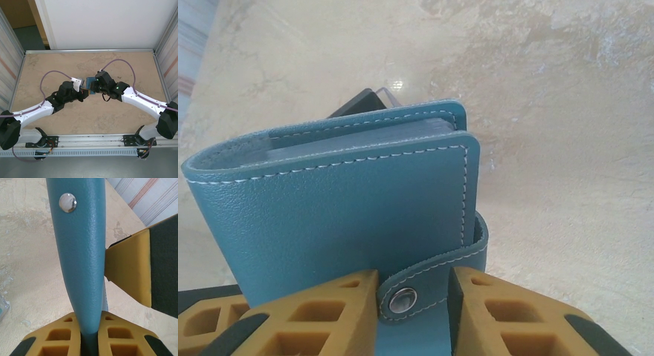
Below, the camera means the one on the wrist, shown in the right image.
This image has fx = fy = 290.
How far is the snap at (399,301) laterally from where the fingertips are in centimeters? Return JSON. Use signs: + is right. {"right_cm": -0.5}
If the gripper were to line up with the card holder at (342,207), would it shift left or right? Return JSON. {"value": "left"}
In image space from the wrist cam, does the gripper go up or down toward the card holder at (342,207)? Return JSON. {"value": "up"}
